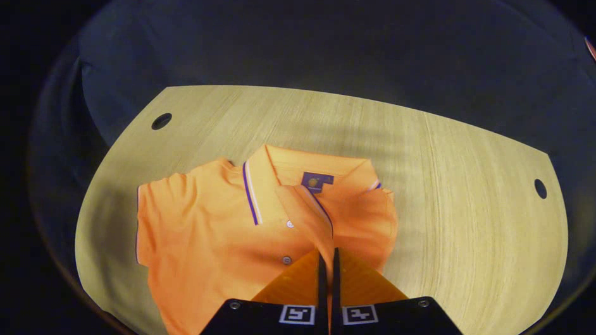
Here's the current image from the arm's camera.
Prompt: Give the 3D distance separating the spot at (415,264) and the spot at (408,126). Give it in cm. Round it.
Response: Around 25 cm

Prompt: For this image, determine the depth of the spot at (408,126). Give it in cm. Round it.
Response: Around 30 cm

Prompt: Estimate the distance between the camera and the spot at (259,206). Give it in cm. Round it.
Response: Around 23 cm

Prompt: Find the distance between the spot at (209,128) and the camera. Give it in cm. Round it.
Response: Around 33 cm

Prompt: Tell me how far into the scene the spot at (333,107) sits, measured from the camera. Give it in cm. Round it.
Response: Around 34 cm

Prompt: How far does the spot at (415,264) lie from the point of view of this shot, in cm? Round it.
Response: Around 17 cm

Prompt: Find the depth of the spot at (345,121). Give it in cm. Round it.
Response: Around 32 cm

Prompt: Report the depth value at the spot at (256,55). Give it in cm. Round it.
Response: Around 31 cm

